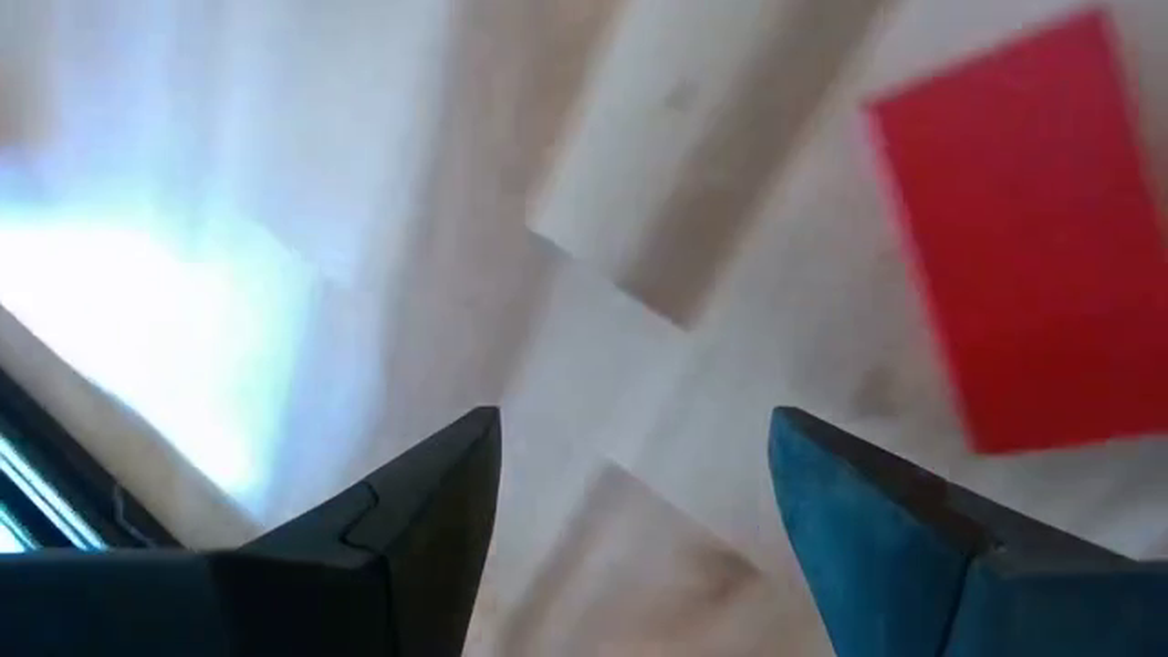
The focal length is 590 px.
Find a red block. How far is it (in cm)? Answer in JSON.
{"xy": [1008, 135], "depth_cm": 9.2}
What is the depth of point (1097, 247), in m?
0.090
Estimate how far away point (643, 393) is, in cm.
14.0
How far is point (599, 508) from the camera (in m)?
0.156
